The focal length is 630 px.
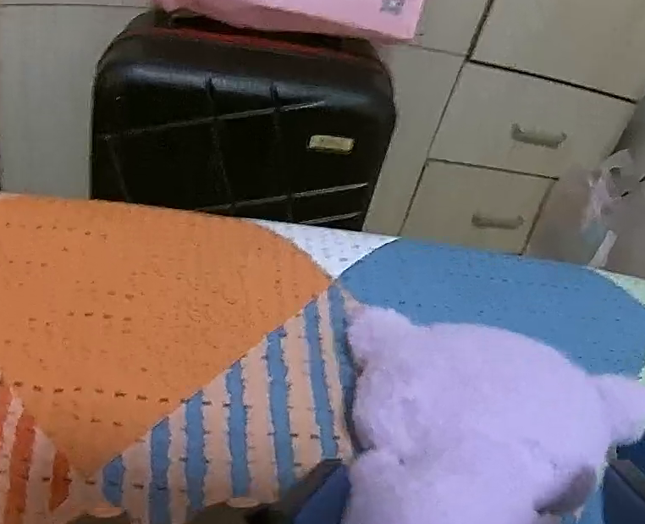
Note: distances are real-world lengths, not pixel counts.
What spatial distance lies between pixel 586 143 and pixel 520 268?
859 millimetres

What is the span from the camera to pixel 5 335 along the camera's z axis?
18.5 centimetres

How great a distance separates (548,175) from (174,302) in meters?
0.973

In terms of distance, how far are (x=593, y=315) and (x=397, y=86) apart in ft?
2.352

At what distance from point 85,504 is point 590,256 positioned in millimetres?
983

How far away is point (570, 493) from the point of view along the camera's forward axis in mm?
140

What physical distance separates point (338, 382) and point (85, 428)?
82 mm

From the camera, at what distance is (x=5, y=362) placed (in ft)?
0.583

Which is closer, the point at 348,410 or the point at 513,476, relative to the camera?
the point at 513,476

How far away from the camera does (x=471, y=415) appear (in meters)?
0.146

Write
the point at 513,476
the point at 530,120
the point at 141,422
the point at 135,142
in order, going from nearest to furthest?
1. the point at 513,476
2. the point at 141,422
3. the point at 135,142
4. the point at 530,120

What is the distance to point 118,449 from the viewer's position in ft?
0.546

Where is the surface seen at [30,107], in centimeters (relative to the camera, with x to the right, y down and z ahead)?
(-43.7, -22.9, 84.1)

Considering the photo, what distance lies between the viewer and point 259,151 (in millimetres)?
692

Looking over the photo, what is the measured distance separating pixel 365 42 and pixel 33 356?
0.687 meters

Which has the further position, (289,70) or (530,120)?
(530,120)

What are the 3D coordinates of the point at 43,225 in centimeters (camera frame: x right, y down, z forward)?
(-10.8, -1.6, 22.6)

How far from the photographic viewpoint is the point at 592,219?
38.88 inches

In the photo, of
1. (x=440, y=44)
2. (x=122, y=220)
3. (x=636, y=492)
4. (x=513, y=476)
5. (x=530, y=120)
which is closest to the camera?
(x=636, y=492)

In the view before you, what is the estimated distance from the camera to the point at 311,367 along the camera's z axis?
20.5 cm

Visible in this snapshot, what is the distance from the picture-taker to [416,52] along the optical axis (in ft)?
2.894

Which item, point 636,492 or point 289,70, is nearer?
point 636,492

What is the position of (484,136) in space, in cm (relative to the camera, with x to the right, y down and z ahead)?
(25.8, -20.8, 99.8)
